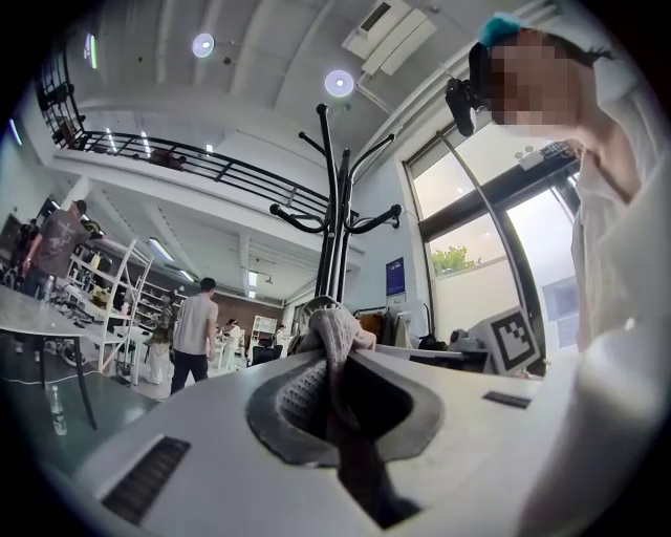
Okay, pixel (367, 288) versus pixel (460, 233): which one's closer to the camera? pixel (460, 233)
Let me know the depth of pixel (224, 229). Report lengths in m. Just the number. 2.42
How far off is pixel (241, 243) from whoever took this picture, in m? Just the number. 2.47
